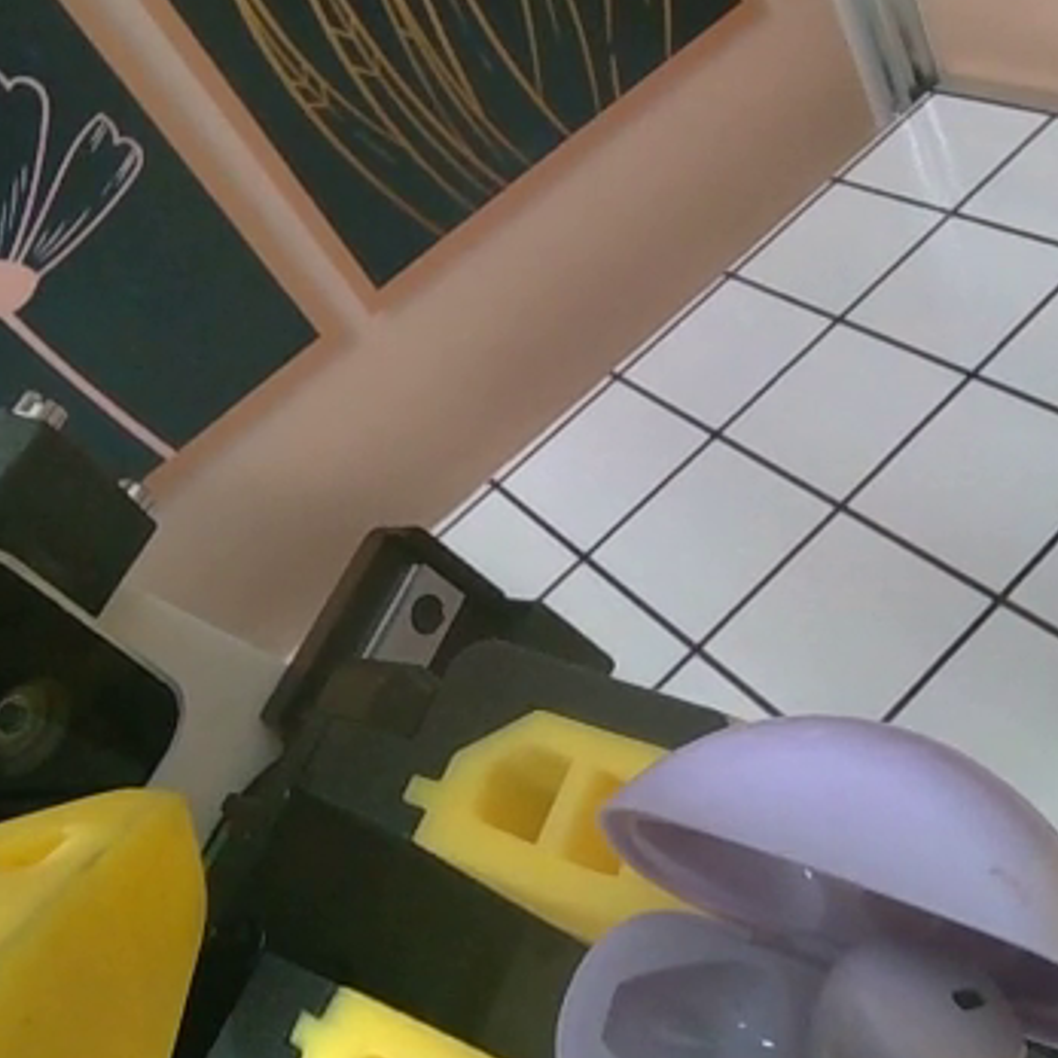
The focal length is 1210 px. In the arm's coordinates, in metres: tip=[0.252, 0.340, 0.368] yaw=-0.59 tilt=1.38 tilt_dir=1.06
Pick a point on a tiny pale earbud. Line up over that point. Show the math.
Tiny pale earbud: pixel (913, 1044)
Where the gripper would land: (768, 987)
Gap right in the image ≈ 0.012 m
Gap up in the image ≈ -0.007 m
Image right, in the arm's axes = (cos(yaw), sin(yaw)) = (cos(-0.59), sin(-0.59)) = (0.831, -0.556)
Image up, in the arm's axes = (-sin(yaw), cos(yaw)) = (0.556, 0.831)
Move = gap right × image right + gap up × image up = 0.012 × (0.831, -0.556) + (-0.007) × (0.556, 0.831) = (0.006, -0.012) m
New position = tip + move = (0.252, 0.340) + (0.006, -0.012) = (0.258, 0.328) m
Length of the move = √(0.006² + (-0.012)²) = 0.013 m
Lined up before moving (within 0.02 m)? 0.013 < 0.02, so yes
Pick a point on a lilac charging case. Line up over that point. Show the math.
Lilac charging case: pixel (824, 833)
Where the gripper would land: (768, 987)
Gap right in the image ≈ 0.010 m
Gap up in the image ≈ 0.004 m
Image right, in the arm's axes = (cos(yaw), sin(yaw)) = (cos(-0.59), sin(-0.59)) = (0.831, -0.556)
Image up, in the arm's axes = (-sin(yaw), cos(yaw)) = (0.556, 0.831)
Move = gap right × image right + gap up × image up = 0.010 × (0.831, -0.556) + 0.004 × (0.556, 0.831) = (0.011, -0.002) m
New position = tip + move = (0.252, 0.340) + (0.011, -0.002) = (0.263, 0.338) m
Length of the move = √(0.011² + (-0.002)²) = 0.011 m
Lined up before moving (within 0.02 m)? 0.011 < 0.02, so yes
